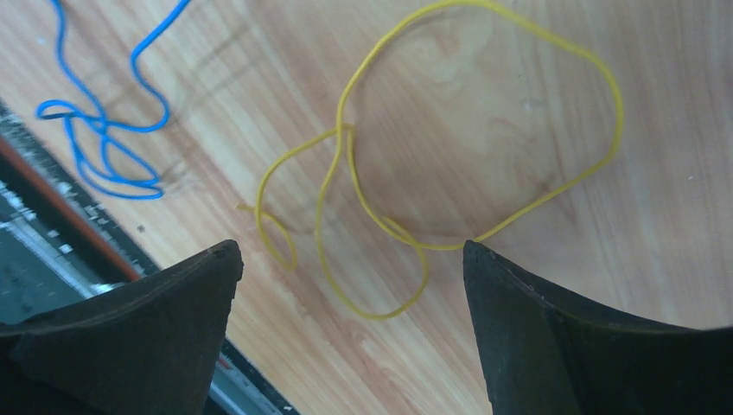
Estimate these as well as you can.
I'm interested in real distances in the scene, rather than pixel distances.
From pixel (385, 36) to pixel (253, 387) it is 23.2 cm.
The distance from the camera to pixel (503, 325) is 10.3 cm.
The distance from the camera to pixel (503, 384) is 10.3 cm.
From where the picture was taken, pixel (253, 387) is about 24.7 cm away.
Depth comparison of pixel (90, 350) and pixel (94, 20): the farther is pixel (94, 20).
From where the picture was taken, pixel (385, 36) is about 12.0 cm away.
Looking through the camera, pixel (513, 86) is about 12.1 cm away.
